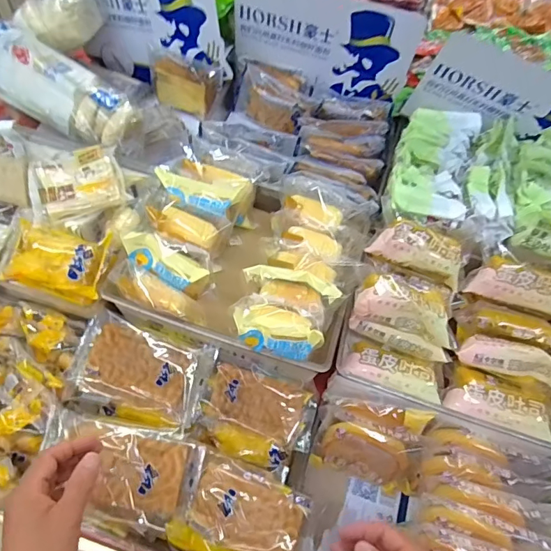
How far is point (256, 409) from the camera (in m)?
0.585
